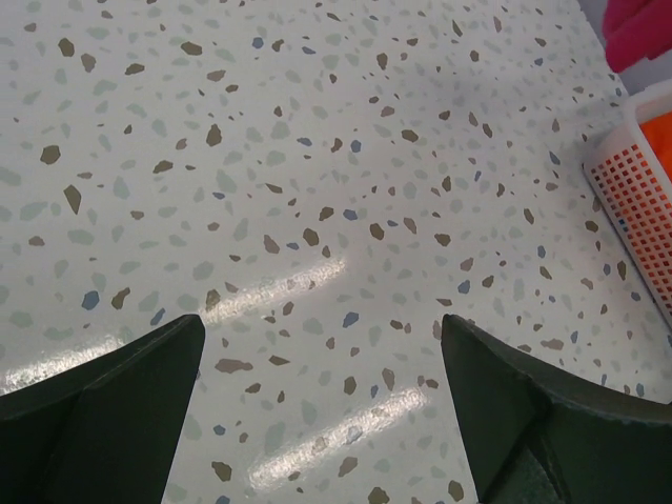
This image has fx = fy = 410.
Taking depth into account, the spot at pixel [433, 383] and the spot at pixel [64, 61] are 47cm apart.
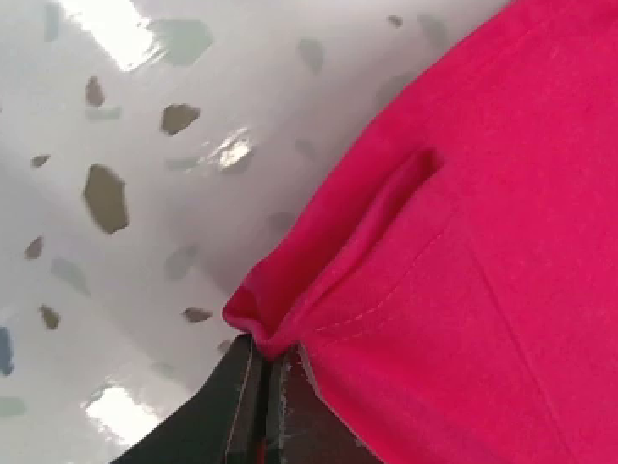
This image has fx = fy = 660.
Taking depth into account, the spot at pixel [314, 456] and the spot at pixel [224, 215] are 14cm apart.
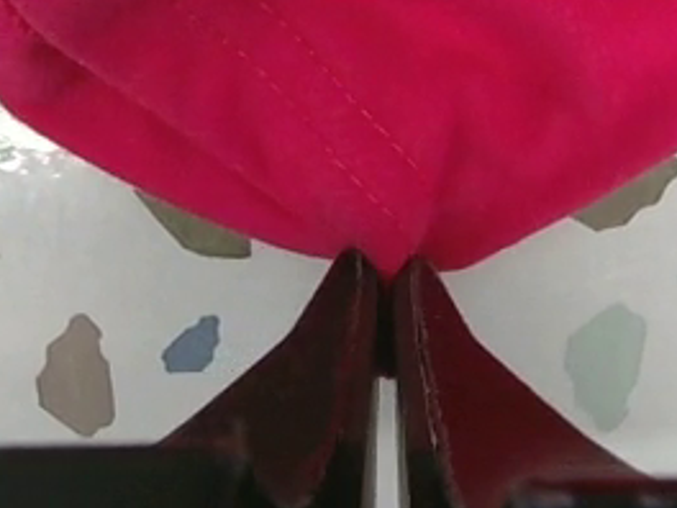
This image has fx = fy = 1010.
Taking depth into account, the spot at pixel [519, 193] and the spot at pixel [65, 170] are 7cm apart.
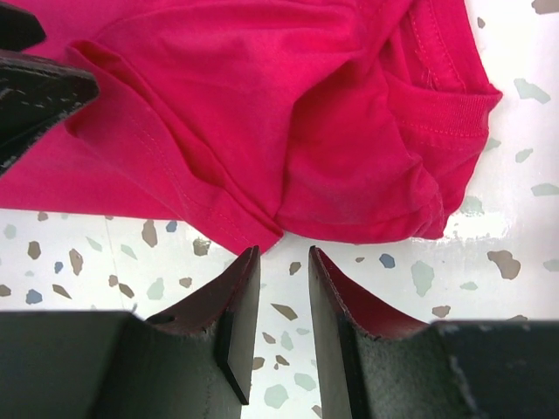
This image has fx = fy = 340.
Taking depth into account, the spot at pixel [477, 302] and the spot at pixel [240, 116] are 17cm apart.
